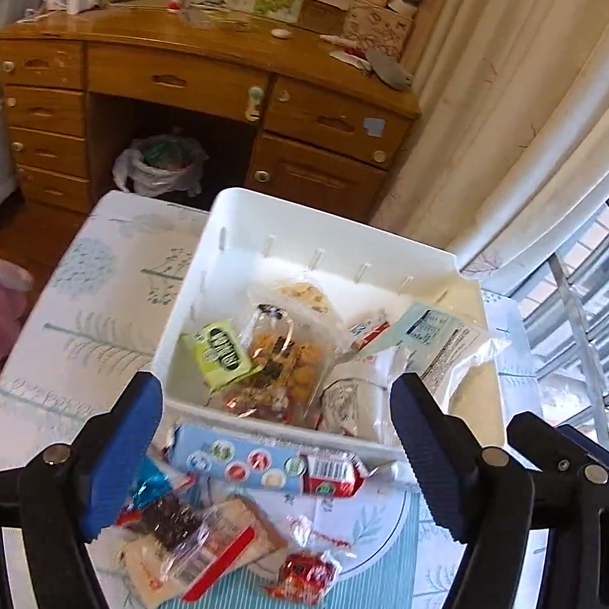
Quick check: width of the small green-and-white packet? 4.0 cm.
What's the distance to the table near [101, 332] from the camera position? 35.5 cm.
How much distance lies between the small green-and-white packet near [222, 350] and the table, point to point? 13.7 cm.
